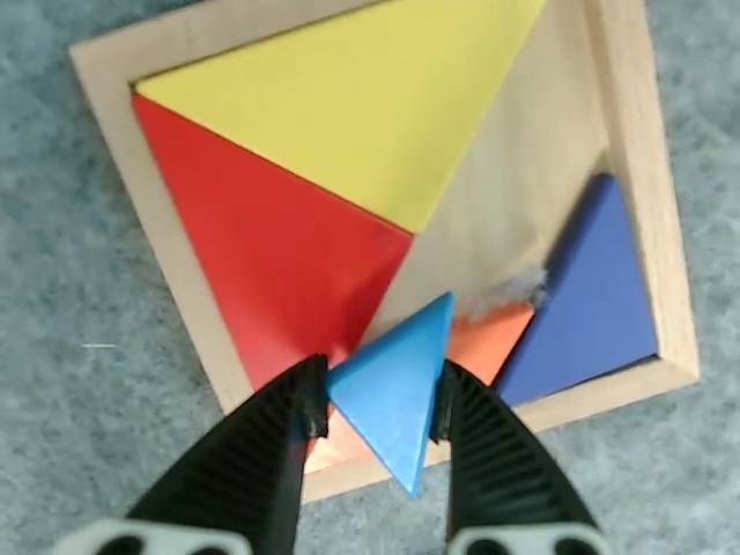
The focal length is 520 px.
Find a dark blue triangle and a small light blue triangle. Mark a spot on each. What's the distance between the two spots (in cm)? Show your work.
Dark blue triangle: pixel (584, 301), depth ≈ 13.0 cm
Small light blue triangle: pixel (392, 392), depth ≈ 11.2 cm
Offset in the image plane ≈ 5.1 cm
Depth offset = 13.0 - 11.2 = 1.8 cm
Distance = sqrt(offset in the image plane^2 + depth offset^2) = sqrt(5.1^2 + 1.8^2) = 5.4 cm
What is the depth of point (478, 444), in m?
0.094
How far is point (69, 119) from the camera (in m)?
0.118
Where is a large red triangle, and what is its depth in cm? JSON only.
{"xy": [265, 256], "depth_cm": 11.8}
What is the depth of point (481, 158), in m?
0.125
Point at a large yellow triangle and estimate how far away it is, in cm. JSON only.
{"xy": [359, 104], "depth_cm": 11.3}
